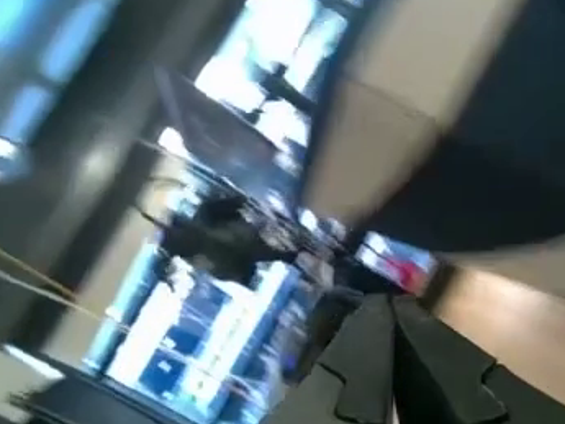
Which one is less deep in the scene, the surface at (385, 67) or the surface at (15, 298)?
surface at (385, 67)
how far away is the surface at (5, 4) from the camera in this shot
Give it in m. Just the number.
3.62
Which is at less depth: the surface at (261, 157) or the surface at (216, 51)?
surface at (261, 157)
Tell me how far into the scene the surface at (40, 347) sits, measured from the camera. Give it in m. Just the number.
4.08
